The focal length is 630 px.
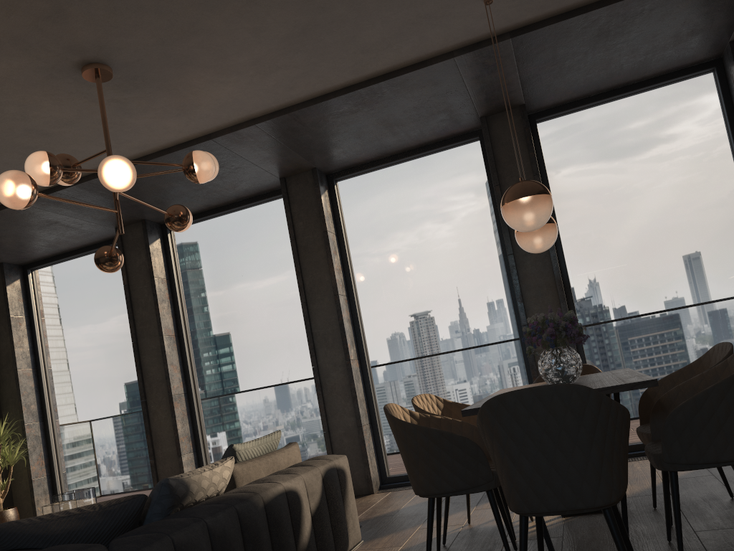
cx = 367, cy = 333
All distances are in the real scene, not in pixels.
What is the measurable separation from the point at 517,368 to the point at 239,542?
11.9 feet

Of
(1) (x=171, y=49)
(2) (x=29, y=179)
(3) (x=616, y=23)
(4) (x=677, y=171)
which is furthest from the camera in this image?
(4) (x=677, y=171)

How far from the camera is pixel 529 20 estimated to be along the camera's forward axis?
406 cm

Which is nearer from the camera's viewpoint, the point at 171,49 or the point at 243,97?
the point at 171,49

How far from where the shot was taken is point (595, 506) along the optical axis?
2139 mm

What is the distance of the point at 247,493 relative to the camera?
2.67 m

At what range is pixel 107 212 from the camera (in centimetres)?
604

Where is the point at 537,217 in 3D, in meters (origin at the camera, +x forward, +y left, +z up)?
(2.88, -0.77, 0.53)

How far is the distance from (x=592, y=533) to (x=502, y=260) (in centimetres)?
288

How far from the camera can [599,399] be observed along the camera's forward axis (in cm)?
211

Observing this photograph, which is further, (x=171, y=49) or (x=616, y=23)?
(x=616, y=23)

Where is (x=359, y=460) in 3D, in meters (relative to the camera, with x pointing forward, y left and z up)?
(5.67, 0.07, -1.13)

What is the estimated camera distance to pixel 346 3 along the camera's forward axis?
3.54m

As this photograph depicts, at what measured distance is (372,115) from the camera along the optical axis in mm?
4954

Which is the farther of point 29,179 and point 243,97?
point 243,97

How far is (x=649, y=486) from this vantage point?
400cm

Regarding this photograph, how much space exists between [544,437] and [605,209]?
3727mm

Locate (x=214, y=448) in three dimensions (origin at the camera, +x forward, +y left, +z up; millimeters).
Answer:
(6448, 1552, -1165)

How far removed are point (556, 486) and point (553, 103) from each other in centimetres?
414

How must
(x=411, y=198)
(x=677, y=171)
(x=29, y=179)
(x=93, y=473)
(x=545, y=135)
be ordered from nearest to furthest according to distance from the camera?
(x=29, y=179) → (x=677, y=171) → (x=545, y=135) → (x=411, y=198) → (x=93, y=473)

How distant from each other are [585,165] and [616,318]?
133 cm

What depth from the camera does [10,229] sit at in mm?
6014

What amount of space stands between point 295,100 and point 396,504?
3121mm
